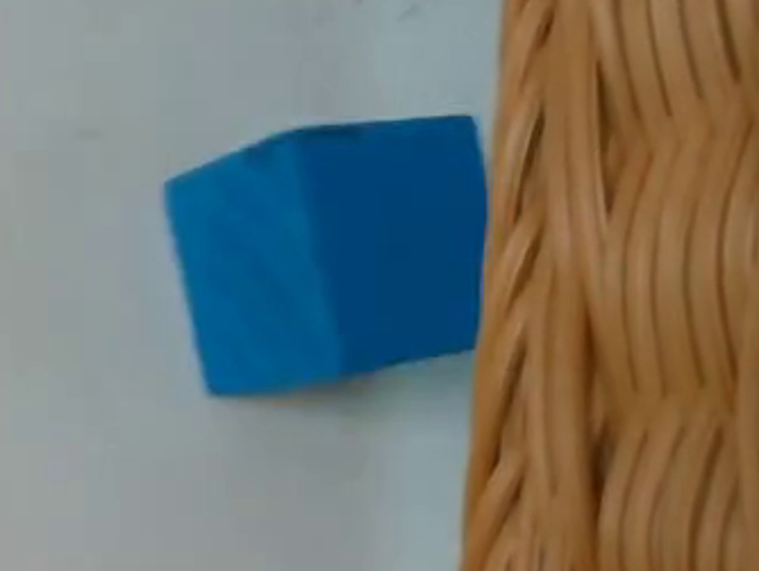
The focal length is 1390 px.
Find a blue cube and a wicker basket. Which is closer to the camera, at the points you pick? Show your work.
Blue cube: at (332, 244), depth ≈ 28.0 cm
Wicker basket: at (696, 490), depth ≈ 10.4 cm
Compare the depths: 10.4 < 28.0
Answer: wicker basket
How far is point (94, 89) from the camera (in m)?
0.314
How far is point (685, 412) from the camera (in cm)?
10.6
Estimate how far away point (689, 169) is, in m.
0.103
